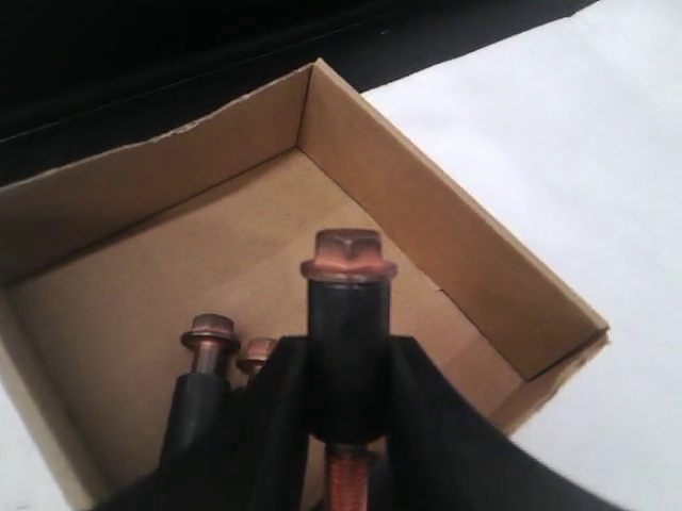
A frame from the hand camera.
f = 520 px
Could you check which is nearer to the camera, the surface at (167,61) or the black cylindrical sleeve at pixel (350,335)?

black cylindrical sleeve at pixel (350,335)

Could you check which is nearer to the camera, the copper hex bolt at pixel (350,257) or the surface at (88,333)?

copper hex bolt at pixel (350,257)

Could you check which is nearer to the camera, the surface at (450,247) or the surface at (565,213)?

surface at (450,247)

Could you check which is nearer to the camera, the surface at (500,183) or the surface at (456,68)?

surface at (500,183)

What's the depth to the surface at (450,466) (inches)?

2.7

